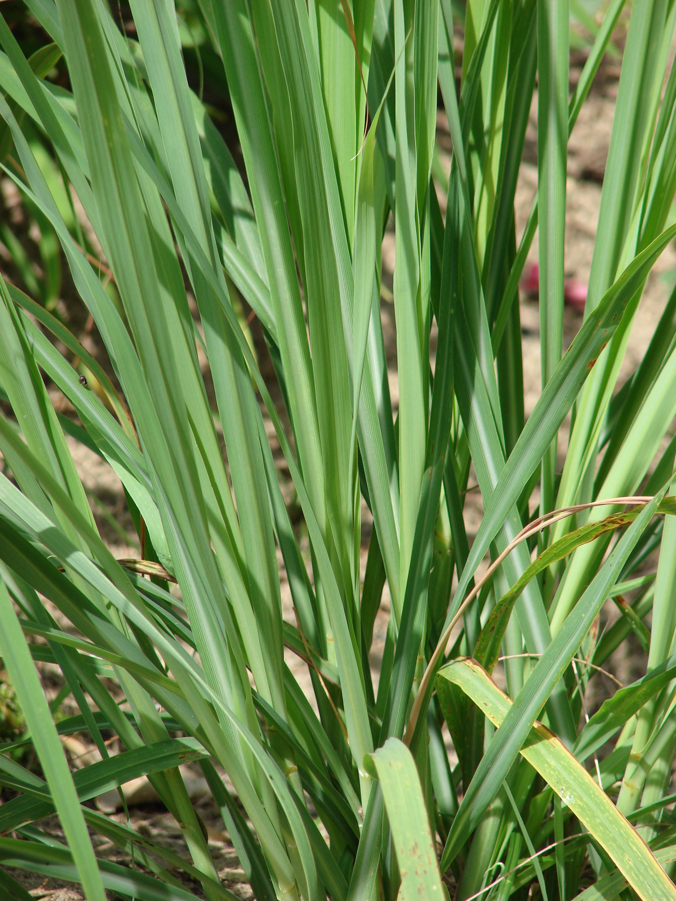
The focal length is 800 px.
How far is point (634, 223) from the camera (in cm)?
55.7
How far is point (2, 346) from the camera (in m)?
0.476
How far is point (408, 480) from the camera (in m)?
0.524
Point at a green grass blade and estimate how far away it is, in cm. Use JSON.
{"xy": [541, 689], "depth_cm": 46.0}
